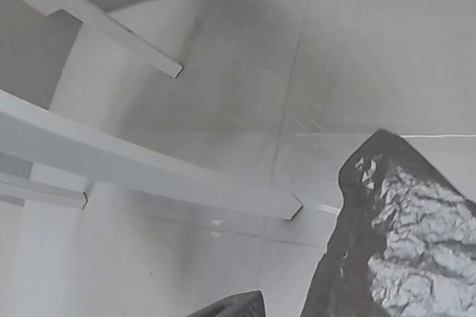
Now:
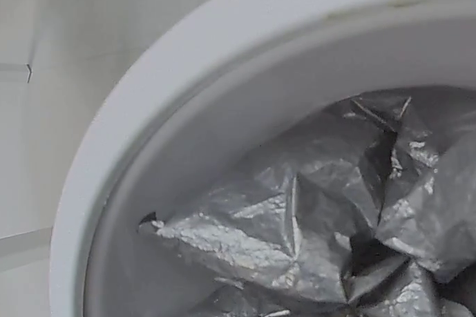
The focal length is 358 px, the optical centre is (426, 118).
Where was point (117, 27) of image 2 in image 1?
[185, 201]
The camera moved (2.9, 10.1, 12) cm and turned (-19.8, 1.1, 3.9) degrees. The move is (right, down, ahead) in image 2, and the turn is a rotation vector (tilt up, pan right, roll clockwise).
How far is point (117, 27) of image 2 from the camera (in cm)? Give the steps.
Same point in image 1: (185, 201)
Lens distortion: too large to triangulate
Depth by eye: about 36.3 cm
